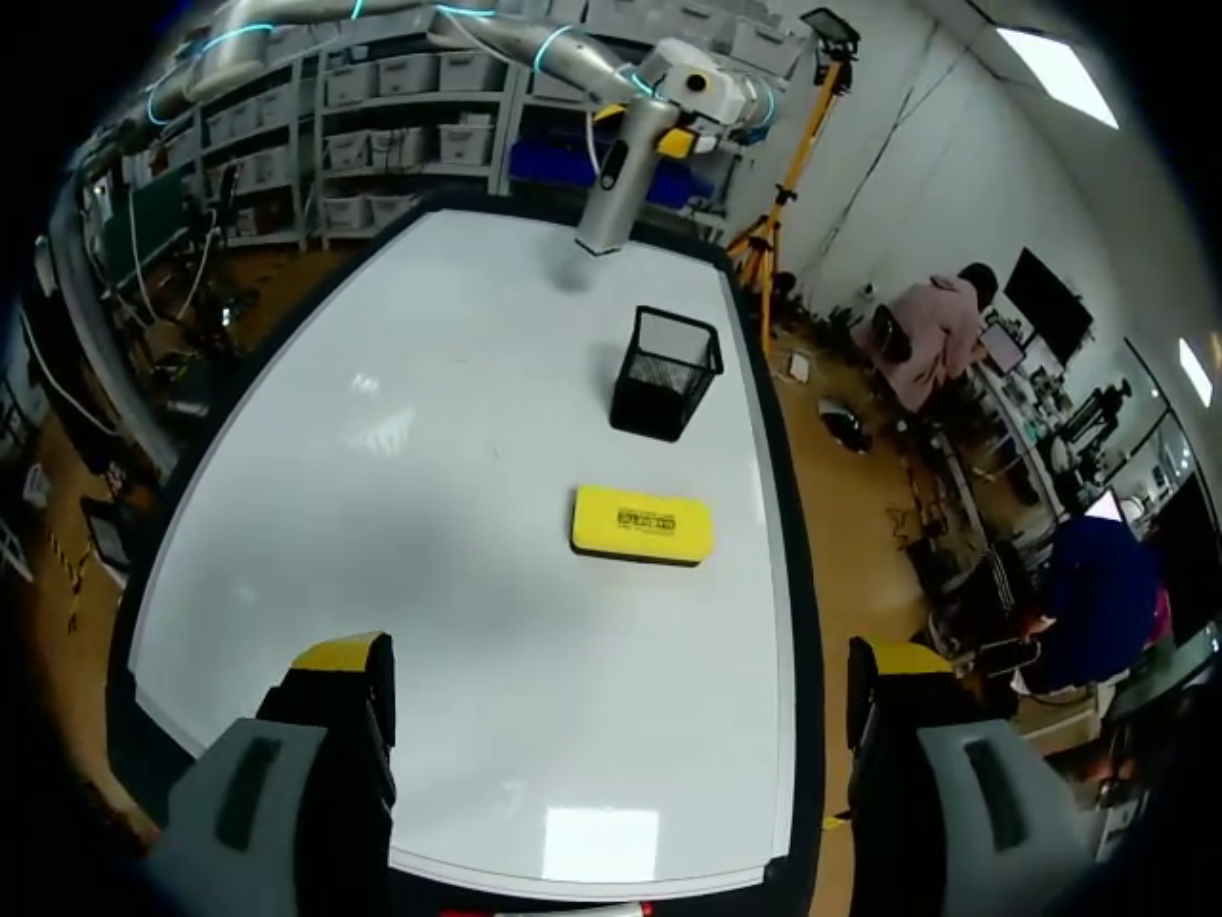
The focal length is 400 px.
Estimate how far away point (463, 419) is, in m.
0.351
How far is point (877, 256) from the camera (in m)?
2.089
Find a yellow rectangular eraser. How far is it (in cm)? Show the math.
Position in the image: (617, 524)
Endpoints: (574, 518), (710, 537)
Size in the image = √((710 − 574)² + (537 − 518)²) = 137 px
True size ≈ 10.7 cm
Depth = focal length × true size / size in the image = 400 × 10.7 / 137 = 31.2 cm
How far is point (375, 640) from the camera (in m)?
0.080
